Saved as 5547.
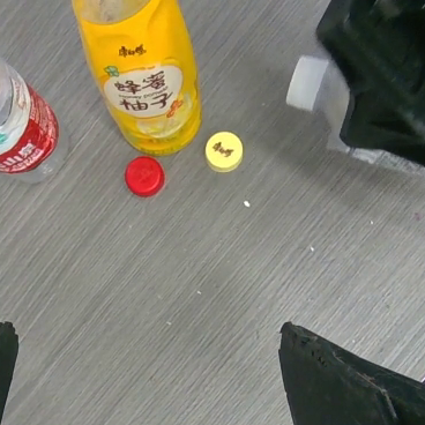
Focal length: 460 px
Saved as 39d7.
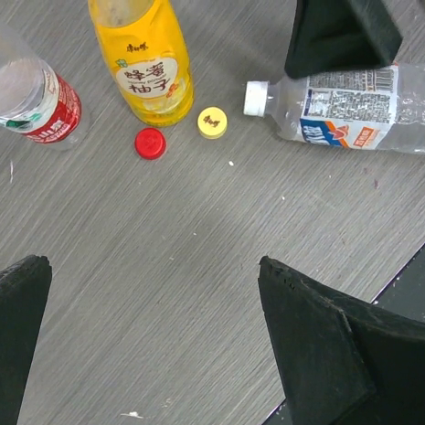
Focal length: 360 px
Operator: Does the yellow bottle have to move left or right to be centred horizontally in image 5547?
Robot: Right
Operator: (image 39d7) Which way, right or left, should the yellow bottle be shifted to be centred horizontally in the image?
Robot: Right
